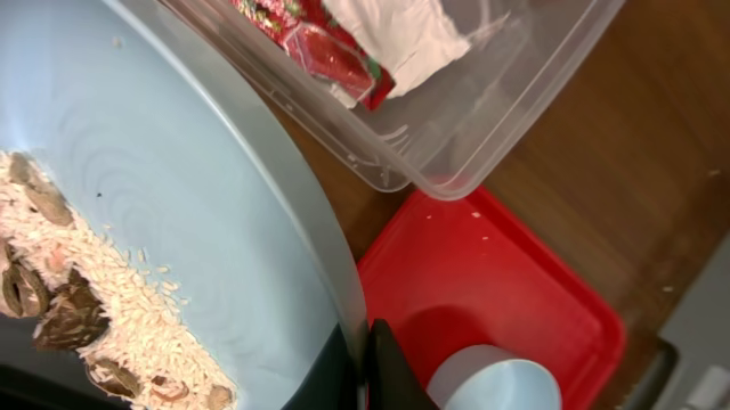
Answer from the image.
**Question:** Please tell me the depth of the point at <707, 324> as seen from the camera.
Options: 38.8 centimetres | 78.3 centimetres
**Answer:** 38.8 centimetres

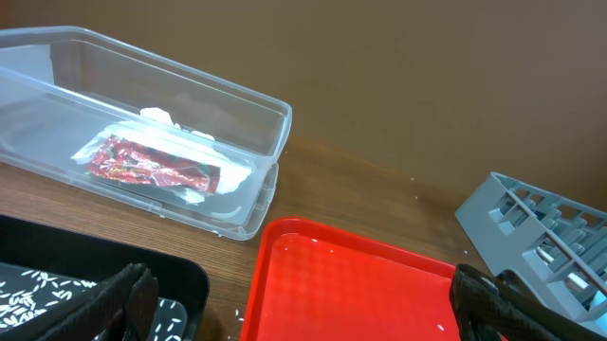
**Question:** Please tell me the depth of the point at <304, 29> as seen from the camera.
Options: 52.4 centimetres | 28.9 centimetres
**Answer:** 52.4 centimetres

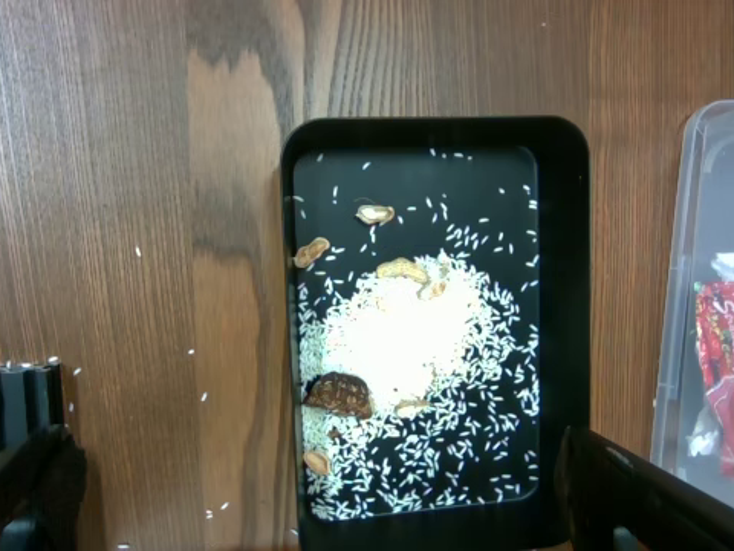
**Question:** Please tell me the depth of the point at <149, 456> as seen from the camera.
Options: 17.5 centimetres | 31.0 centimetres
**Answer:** 31.0 centimetres

